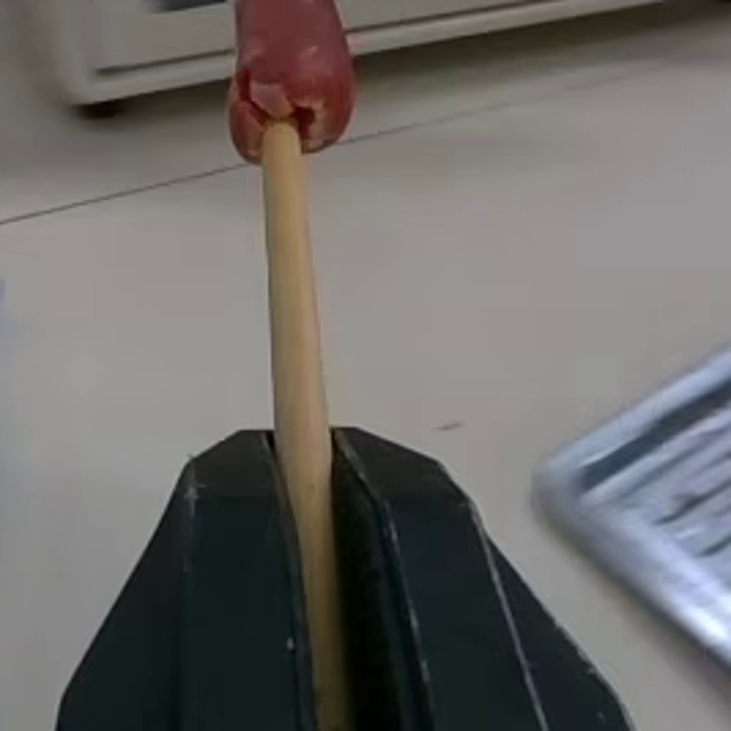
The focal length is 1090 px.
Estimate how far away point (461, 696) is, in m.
0.063
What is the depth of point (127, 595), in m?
0.076
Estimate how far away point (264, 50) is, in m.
0.126
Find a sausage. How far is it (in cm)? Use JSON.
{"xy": [294, 61], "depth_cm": 12.3}
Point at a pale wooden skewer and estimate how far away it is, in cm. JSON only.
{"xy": [299, 403], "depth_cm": 9.5}
